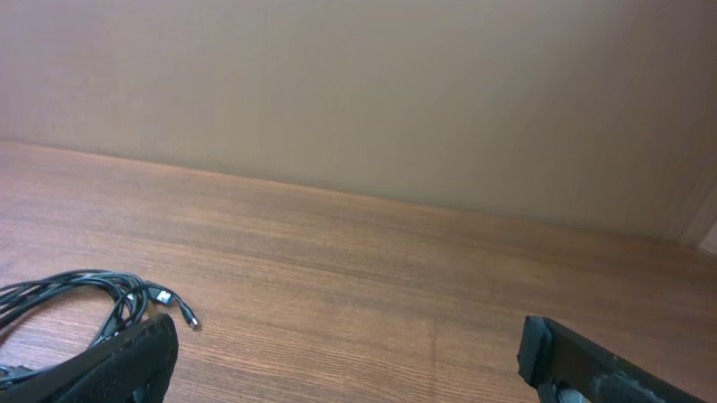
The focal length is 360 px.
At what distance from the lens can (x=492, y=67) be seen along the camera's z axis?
0.54 metres

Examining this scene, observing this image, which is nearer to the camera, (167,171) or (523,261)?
(523,261)

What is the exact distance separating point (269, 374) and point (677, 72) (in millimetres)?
666

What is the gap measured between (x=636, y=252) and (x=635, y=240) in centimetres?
5.3

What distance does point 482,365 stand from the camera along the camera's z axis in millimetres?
329

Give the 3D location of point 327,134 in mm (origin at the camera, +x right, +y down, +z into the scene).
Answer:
(-46, -111, 615)

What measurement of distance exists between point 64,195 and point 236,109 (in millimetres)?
281

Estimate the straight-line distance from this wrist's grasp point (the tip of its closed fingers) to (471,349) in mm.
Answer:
293

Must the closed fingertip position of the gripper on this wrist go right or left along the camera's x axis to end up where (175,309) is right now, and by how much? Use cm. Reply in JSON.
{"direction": "left", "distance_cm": 17.2}

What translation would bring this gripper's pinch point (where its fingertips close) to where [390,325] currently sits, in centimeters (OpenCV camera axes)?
(3.6, 8.9, 26.6)

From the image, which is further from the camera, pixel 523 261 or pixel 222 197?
pixel 222 197

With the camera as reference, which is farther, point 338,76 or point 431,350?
point 338,76

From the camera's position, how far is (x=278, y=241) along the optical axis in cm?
47.5

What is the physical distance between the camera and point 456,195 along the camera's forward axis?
63.3 cm

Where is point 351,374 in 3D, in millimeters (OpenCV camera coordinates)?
(-3, 146, 304)

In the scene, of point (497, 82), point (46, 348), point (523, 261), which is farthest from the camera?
point (497, 82)

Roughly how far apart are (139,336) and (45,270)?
0.41 metres

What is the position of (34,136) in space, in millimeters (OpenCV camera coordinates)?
(-603, -122, 677)

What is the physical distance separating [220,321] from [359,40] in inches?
17.08

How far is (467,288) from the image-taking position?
0.43 meters

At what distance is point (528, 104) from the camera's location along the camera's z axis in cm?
55.9

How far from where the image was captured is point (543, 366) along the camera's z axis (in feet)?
0.29

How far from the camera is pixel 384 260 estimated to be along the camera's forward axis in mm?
465

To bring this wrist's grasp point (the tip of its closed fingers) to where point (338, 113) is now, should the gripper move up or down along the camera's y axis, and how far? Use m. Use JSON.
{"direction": "up", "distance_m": 0.178}

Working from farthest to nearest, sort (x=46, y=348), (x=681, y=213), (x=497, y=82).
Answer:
(x=681, y=213)
(x=497, y=82)
(x=46, y=348)

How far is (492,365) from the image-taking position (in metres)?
0.33

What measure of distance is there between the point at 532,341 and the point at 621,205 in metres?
0.65
